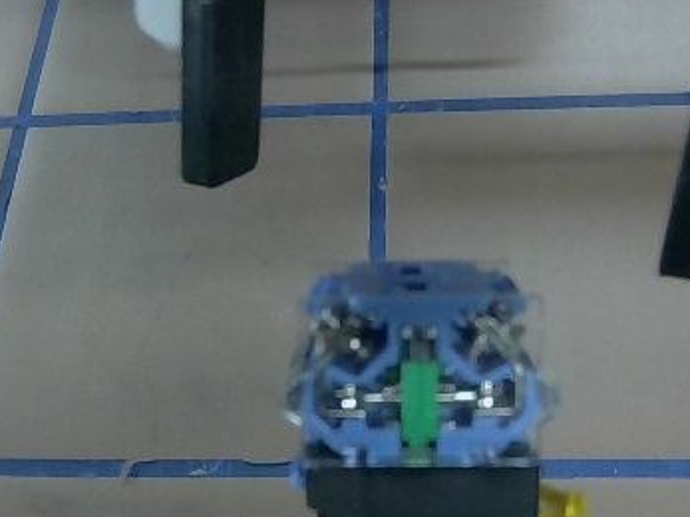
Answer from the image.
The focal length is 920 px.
Operator: What's the camera's distance to pixel (2, 404) (centimeters)? Roughly is fine.
Robot: 51
Operator: Guess how far pixel (647, 134) is from the lens. I need it in centimeters. Roughly is fine.
Robot: 57
Operator: Is pixel (665, 82) located more distant from the camera compared to pixel (64, 488)?
Robot: yep
Operator: Which one is closer to the lens, pixel (458, 317) or pixel (543, 245), in this image?
Robot: pixel (458, 317)
